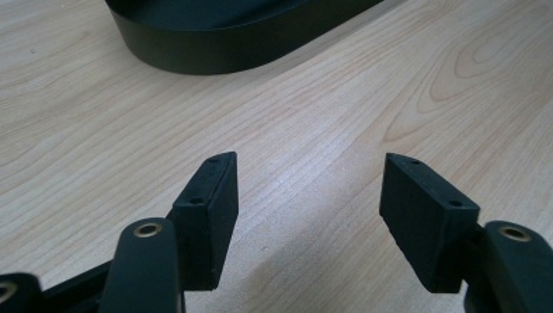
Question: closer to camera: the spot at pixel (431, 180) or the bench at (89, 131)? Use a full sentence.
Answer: When the spot at pixel (431, 180) and the bench at (89, 131) are compared by distance to the camera, the closer is the spot at pixel (431, 180).

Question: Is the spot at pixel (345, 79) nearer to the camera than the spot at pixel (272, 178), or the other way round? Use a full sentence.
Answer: The nearer to the camera, of the spot at pixel (272, 178) and the spot at pixel (345, 79), is the spot at pixel (272, 178).

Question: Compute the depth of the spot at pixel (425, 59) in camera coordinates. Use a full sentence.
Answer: Along the camera's viewing axis, the spot at pixel (425, 59) is 7.8 inches out.

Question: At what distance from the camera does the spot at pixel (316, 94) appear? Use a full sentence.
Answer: From the viewpoint of this photo, the spot at pixel (316, 94) is 7.2 inches away.

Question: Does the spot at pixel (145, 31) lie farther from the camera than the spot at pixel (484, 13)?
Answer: no

